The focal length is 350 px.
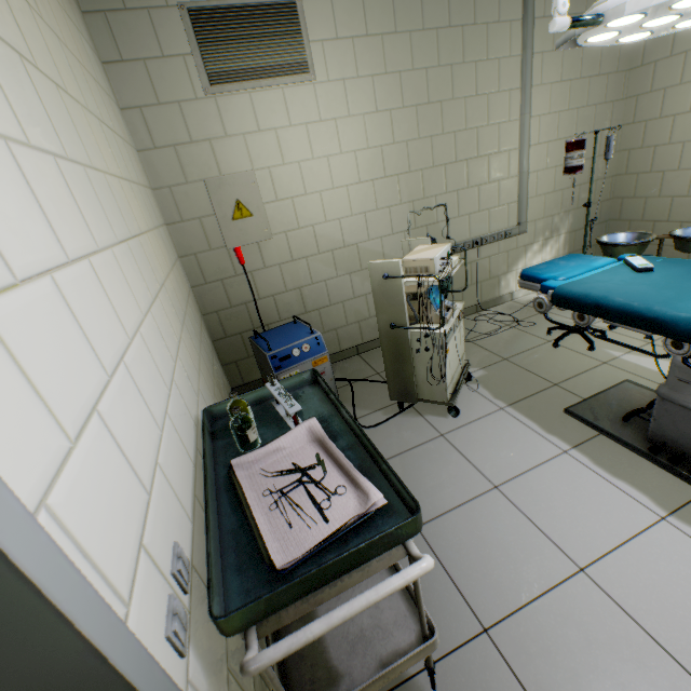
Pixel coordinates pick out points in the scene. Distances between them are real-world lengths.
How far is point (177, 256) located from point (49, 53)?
158 cm

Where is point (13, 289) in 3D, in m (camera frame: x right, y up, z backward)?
(-0.52, 0.09, -0.55)

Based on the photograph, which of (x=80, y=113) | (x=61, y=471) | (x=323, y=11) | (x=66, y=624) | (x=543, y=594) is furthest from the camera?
(x=323, y=11)

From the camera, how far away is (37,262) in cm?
64

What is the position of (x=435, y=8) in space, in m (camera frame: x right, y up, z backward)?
(0.72, 2.70, -2.77)

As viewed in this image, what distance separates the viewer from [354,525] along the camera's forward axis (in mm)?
893

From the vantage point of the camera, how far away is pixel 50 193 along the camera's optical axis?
798mm

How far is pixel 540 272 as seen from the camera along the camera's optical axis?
2.23 metres

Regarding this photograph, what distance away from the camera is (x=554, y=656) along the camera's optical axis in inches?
48.9

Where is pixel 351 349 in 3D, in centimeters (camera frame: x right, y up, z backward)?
(6, -4, -357)

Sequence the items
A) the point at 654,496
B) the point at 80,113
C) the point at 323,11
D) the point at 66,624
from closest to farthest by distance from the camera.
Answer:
the point at 66,624 < the point at 80,113 < the point at 654,496 < the point at 323,11

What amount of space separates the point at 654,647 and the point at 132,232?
253 centimetres

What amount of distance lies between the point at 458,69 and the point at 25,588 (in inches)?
156

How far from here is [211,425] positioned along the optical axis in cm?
149

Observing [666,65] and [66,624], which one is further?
[666,65]

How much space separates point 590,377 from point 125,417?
2.94 meters

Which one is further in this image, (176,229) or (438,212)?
(438,212)

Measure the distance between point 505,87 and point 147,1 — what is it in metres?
2.93

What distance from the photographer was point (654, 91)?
11.4ft

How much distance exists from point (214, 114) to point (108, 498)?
109 inches

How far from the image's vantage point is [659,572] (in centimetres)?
141

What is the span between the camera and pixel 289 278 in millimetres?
3107

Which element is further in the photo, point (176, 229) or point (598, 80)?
point (598, 80)
